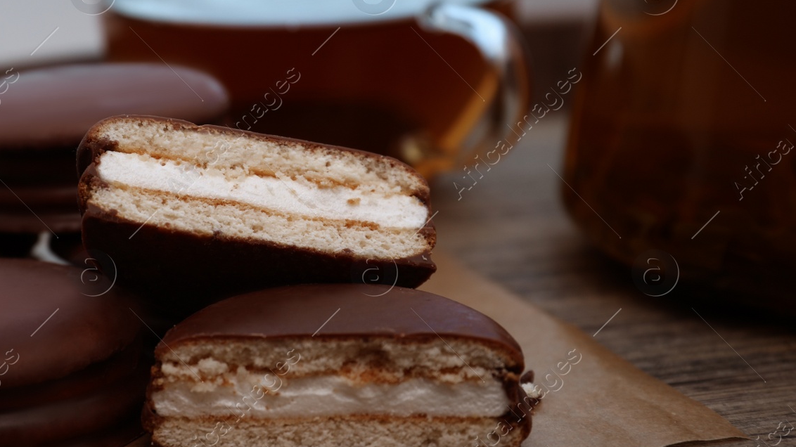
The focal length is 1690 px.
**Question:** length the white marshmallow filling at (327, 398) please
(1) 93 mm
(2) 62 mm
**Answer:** 2

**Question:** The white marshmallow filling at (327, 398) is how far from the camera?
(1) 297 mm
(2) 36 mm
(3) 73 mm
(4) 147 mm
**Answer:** 1

